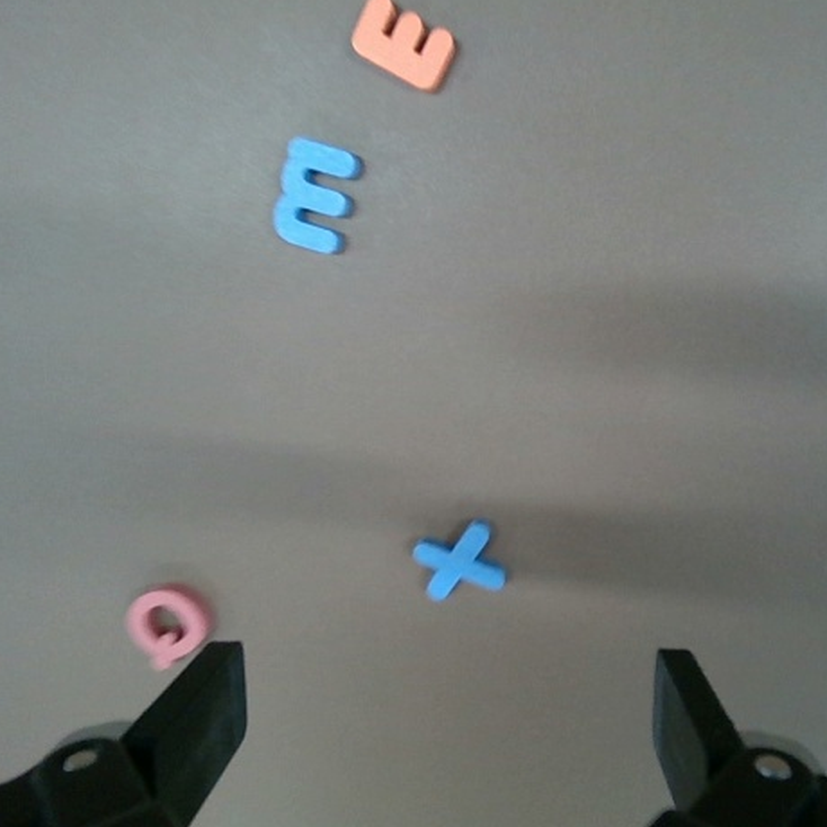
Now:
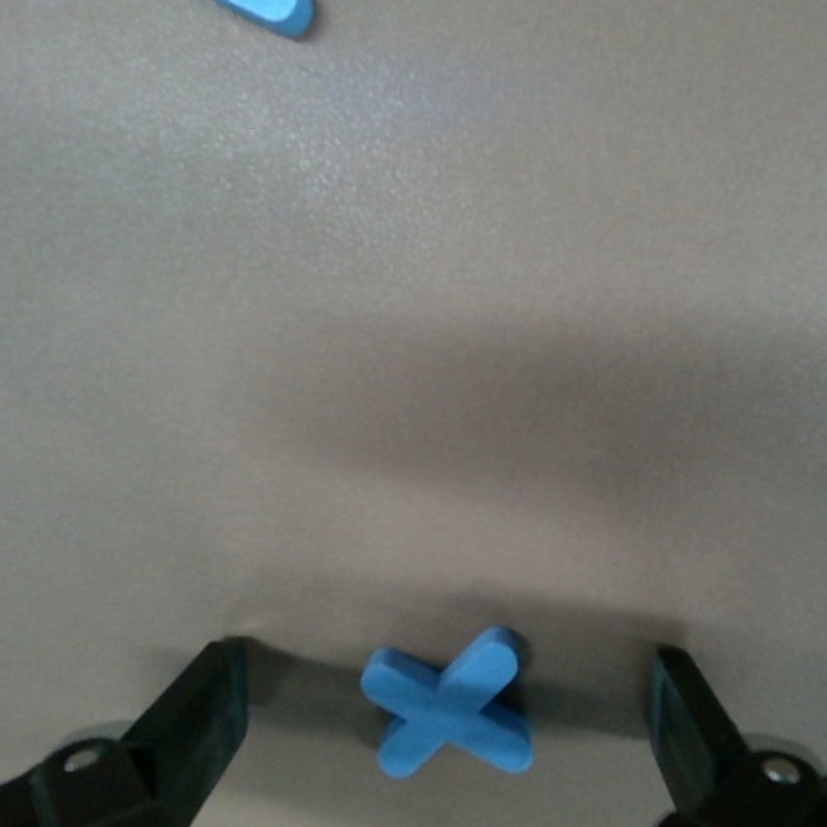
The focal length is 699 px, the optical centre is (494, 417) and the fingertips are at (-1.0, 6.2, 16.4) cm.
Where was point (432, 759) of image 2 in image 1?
[454, 588]
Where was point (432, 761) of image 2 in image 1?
[454, 589]
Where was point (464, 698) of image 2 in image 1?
[466, 554]
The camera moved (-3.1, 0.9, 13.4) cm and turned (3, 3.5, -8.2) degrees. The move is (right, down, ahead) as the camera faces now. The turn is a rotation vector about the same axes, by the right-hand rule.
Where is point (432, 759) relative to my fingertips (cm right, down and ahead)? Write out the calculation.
Match in image 1: (454, 588)
Lens distortion: small
Corrected for the turn = (454, 588) rotated by (-3, -3.5, 8.2) degrees = (383, 618)
Shift in y = 618 − 759 = -141 px
Pixels from centre = 618 − 417 = 201 px
Depth = (focal length × move down − pixels from centre × move ahead) / shift = (699 × 0.9 − 201 × 13.4) / (-141) = (629.1 − 2693.4) / (-141) = -2064.3 / (-141) = 14.6 cm
Right of the camera = (x − centre x) × depth / focal length = (432 − 494) × 14.6 / 699 = -1.3 cm
Down from the camera = (y − centre y) × depth / focal length = (759 − 417) × 14.6 / 699 = 7.1 cm
From the fingertips = (right, down, depth) − fingertips = (-1.3, 7.1, 14.6) − (-1.0, 6.2, 16.4) = (-0.3, 0.9, -1.8) cm
Between the fingers? yes
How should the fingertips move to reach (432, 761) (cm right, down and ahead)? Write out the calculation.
Match in image 1: (454, 589)
Lens distortion: small
Corrected for the turn = (454, 589) rotated by (-3, -3.5, 8.2) degrees = (383, 619)
Shift in y = 619 − 761 = -142 px
Pixels from centre = 619 − 417 = 202 px
Depth = (focal length × move down − pixels from centre × move ahead) / shift = (699 × 0.9 − 202 × 13.4) / (-142) = (629.1 − 2706.8) / (-142) = -2077.7 / (-142) = 14.6 cm
Right of the camera = (x − centre x) × depth / focal length = (432 − 494) × 14.6 / 699 = -1.3 cm
Down from the camera = (y − centre y) × depth / focal length = (761 − 417) × 14.6 / 699 = 7.2 cm
From the fingertips = (right, down, depth) − fingertips = (-1.3, 7.2, 14.6) − (-1.0, 6.2, 16.4) = (-0.3, 1.0, -1.8) cm
Between the fingers? yes
